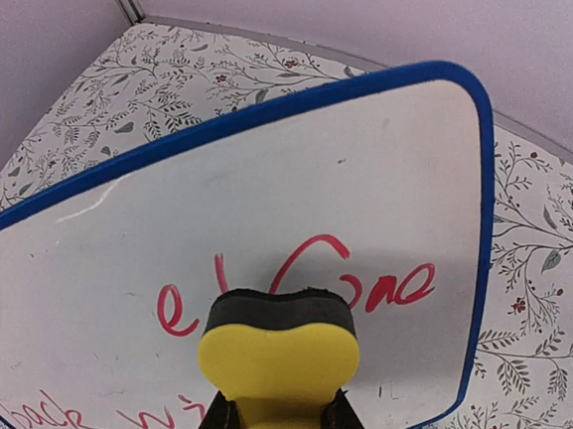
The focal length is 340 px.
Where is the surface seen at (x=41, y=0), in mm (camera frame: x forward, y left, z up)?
(393, 417, 372)

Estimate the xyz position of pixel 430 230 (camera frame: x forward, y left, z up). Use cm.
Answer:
(10.2, -4.6, -0.5)

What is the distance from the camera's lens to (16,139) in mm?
457

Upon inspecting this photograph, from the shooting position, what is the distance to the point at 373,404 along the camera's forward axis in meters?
0.133

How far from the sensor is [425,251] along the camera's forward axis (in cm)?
10.5

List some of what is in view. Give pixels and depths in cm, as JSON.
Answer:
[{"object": "yellow sponge", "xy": [279, 351], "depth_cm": 7.1}, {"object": "board", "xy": [373, 182], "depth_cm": 9.3}]

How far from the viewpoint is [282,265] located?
3.98 inches

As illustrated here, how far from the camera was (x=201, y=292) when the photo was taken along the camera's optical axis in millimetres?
102

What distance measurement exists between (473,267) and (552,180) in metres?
0.290

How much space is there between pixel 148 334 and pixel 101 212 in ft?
0.152

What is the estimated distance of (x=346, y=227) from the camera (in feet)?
0.323

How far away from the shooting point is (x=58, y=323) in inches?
4.06

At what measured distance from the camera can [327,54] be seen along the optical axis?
1.350ft

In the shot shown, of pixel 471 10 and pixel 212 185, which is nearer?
pixel 212 185

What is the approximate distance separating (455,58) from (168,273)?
1.262 ft

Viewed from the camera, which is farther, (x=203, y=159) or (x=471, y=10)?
(x=471, y=10)

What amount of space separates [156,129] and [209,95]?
0.258ft

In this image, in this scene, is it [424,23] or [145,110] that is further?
[145,110]
